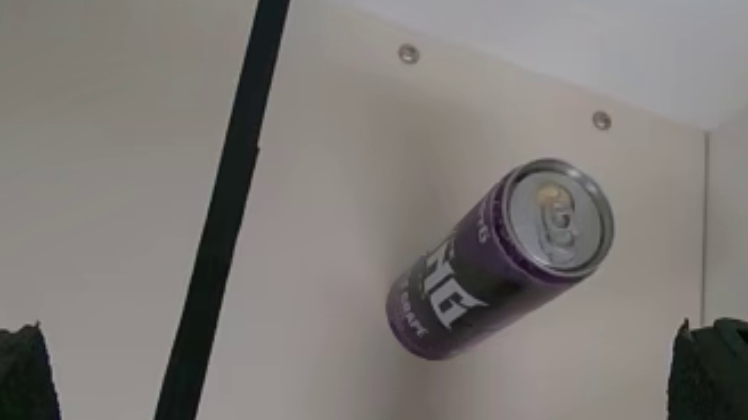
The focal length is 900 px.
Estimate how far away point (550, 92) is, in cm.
59.9
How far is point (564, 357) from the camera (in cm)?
54.1
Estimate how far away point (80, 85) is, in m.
0.48
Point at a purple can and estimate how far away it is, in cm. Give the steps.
Pixel: (534, 236)
Edge pixels: (461, 219), (537, 308)
Apparent span = sqrt((537 - 461)^2 + (308 - 219)^2) = 117 px
Physical span: about 5.2 cm
Distance from the camera = focal length * physical span / apparent span = 900 * 5.2 / 117 = 40.0 cm
